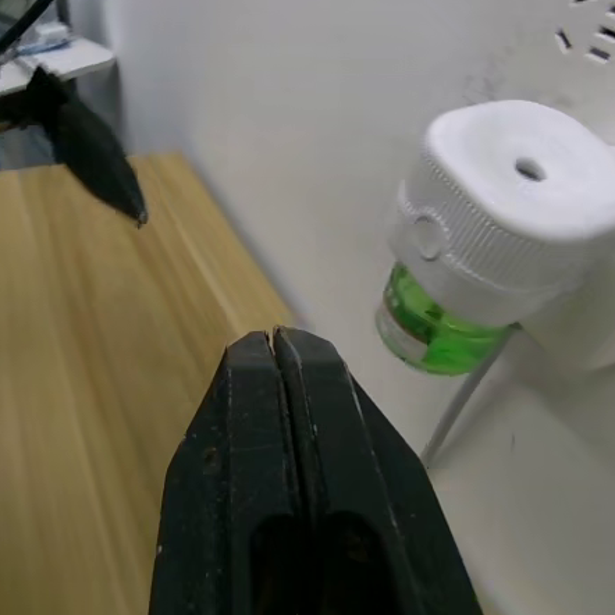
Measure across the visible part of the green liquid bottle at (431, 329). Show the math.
Real span ≈ 4.4 cm
Edge pixels: (383, 302), (482, 359)
Span in pixels = √((482 - 383)² + (359 - 302)²) = 114 px
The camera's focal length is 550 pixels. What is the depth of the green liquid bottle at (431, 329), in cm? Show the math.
Distance from the camera = focal length · real span / span in pixels = 550 · 4.4 / 114 = 21.2 cm
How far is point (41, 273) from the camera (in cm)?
47.9
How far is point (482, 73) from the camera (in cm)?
23.3
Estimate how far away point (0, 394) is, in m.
0.38
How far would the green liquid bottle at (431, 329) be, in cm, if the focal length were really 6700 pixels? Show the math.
Distance from the camera = focal length · real span / span in pixels = 6700 · 4.4 / 114 = 258.6 cm
